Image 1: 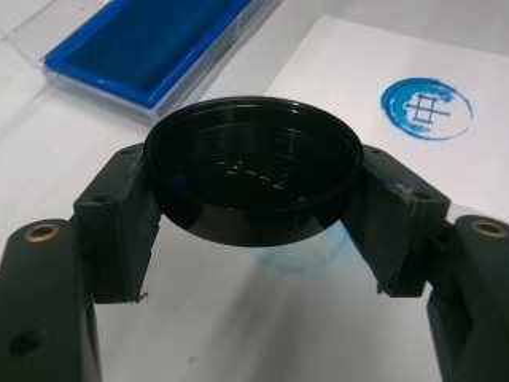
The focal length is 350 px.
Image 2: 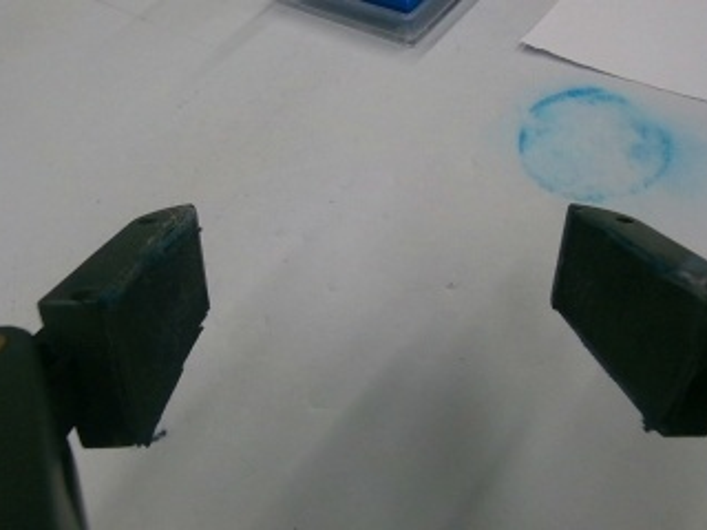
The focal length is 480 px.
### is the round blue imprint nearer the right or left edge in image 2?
right

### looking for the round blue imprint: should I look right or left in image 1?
right

